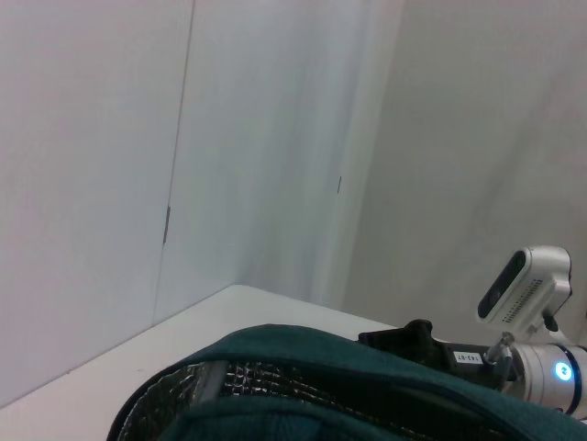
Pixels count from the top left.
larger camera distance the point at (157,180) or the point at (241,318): the point at (241,318)
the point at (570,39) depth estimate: 1.3 metres
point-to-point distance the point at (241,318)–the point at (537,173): 1.0 metres
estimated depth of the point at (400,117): 1.5 metres
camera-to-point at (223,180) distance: 0.7 metres
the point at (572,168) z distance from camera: 1.4 metres
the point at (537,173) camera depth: 1.4 metres
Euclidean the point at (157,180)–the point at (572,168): 1.2 metres
